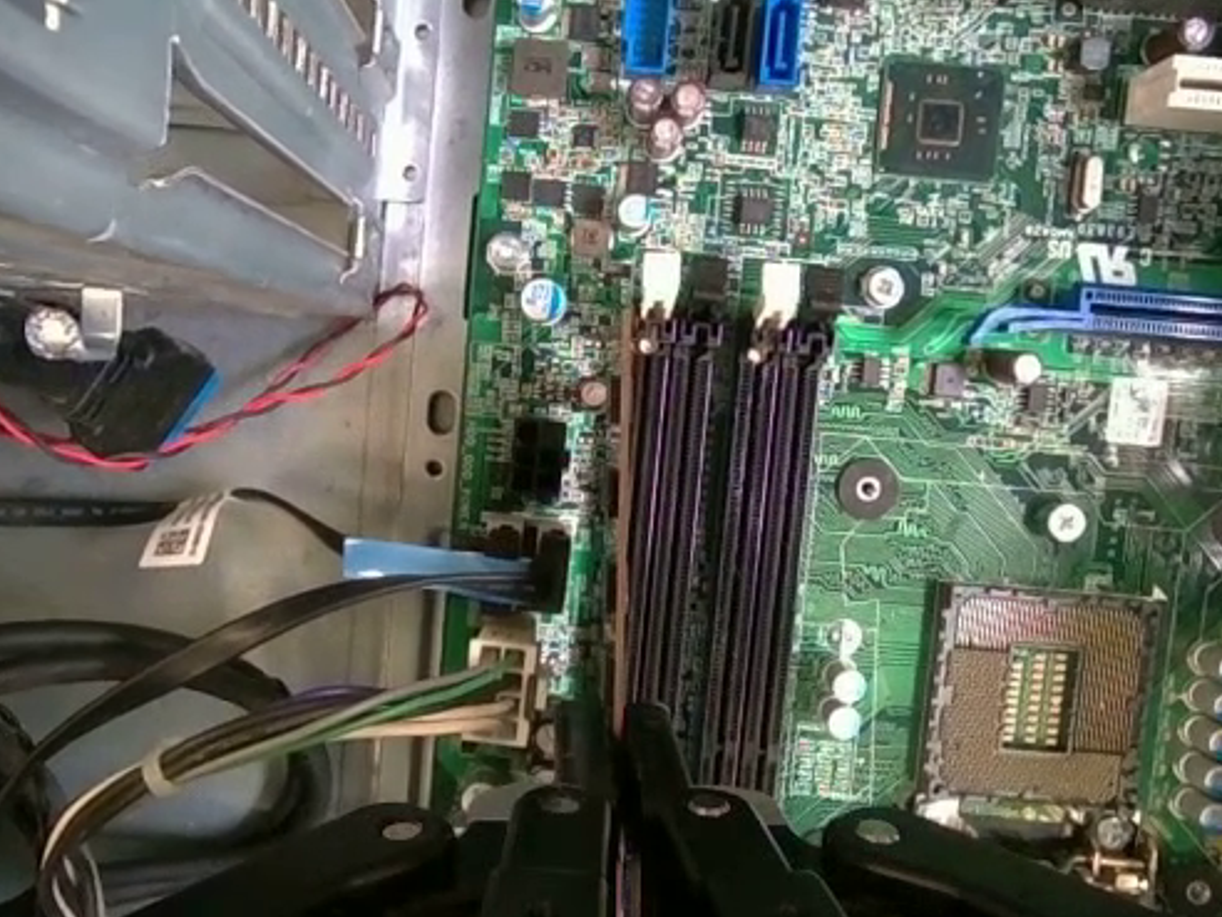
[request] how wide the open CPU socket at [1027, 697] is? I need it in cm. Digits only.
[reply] 4.3
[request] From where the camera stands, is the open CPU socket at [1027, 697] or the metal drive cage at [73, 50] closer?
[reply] metal drive cage
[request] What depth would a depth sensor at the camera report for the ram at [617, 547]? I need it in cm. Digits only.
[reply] 18.4
